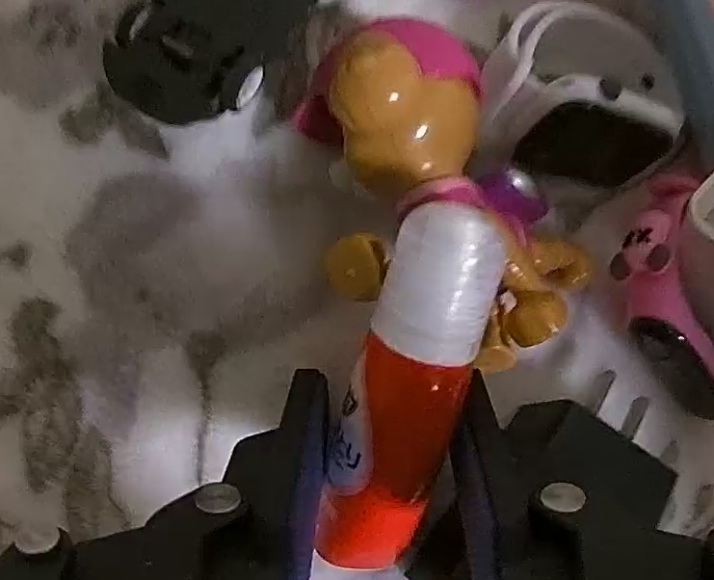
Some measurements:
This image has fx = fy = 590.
The depth of pixel (161, 409) is 12.7 centimeters.
Along the camera's viewing axis, the doll at (404, 134) is 10.8 centimeters out.
The actual distance between the doll at (404, 134) and pixel (142, 556) is close to 8.4 centimeters.
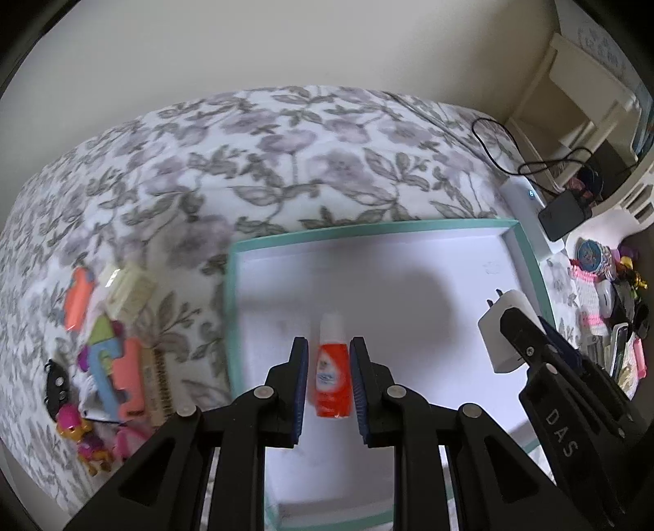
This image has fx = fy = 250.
The depth of the blurred red glue bottle at (332, 382) is 15.8 centimeters.
Along the camera's viewing axis, the teal-rimmed tray at (231, 311) is 17.0 centimeters out.
The actual distance between pixel (407, 285) and the blurred red glue bottle at (332, 382) is close to 10.5 centimeters.
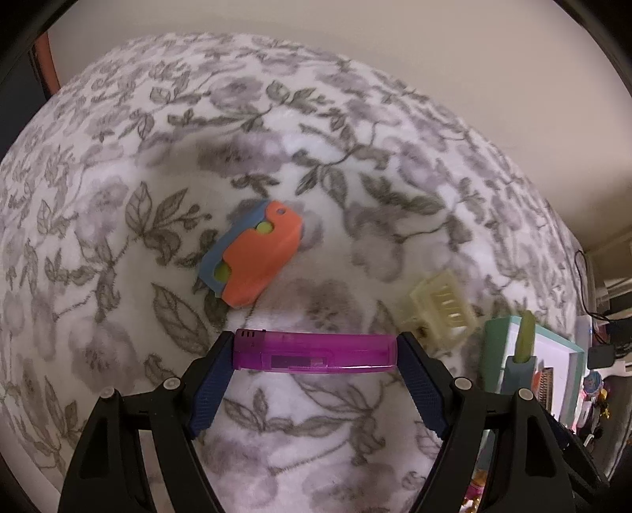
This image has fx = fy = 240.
The depth of pixel (245, 298) is 13.4 centimeters.
Along the camera's viewing axis, the grey floral blanket at (118, 197) is 14.7 centimeters out.
The actual distance between the grey floral blanket at (118, 197) and the translucent purple plastic lighter at (314, 352) is close to 19.6 centimeters.
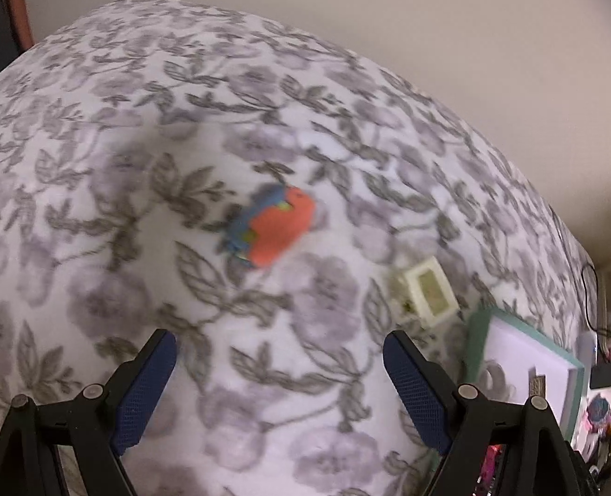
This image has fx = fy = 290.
The depth of pixel (278, 29) is 36.9 centimeters.
Along the camera's viewing axis, the teal-rimmed tray at (476, 341) is 21.8 centimeters out.
The actual distance between the cream hair clip at (427, 296) and the teal-rimmed tray at (476, 341) is close to 7.4 centimeters.
